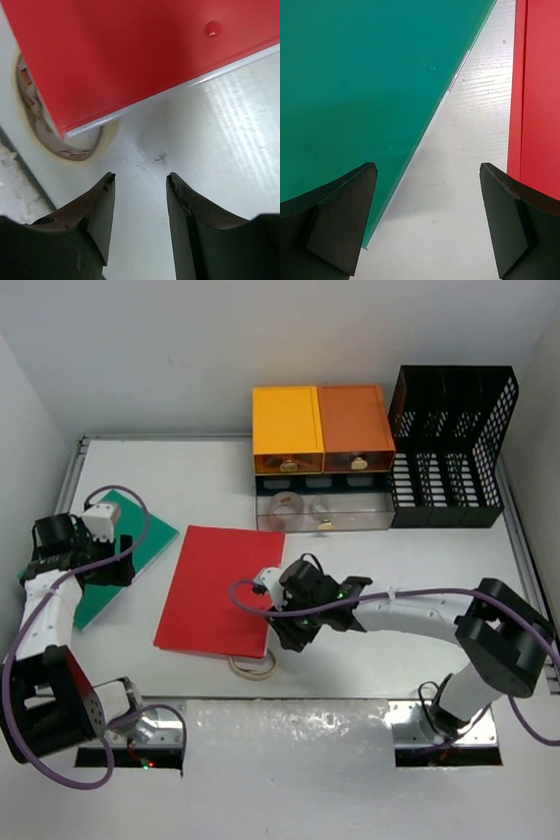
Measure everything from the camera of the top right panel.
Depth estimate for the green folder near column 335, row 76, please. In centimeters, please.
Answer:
22.2
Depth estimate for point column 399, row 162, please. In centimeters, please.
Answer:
22.9
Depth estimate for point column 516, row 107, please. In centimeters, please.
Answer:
22.9
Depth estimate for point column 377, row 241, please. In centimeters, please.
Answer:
26.5
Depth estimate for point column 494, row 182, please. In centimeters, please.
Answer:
11.1
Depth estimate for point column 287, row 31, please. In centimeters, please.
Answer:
22.0
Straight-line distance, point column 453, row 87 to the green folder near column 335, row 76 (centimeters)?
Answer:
11.4
